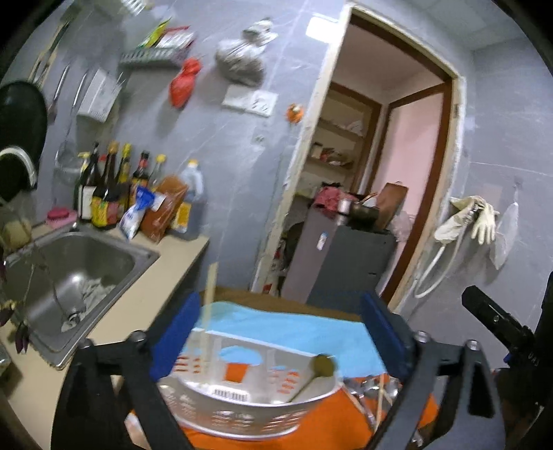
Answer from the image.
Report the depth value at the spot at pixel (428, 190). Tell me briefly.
Looks like 872 millimetres.

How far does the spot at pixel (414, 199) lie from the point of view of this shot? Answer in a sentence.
It's 1182 millimetres away.

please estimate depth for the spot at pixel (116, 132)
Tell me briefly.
589 millimetres, roughly.

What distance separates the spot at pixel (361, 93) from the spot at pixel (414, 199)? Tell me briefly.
Roughly 1305 millimetres.

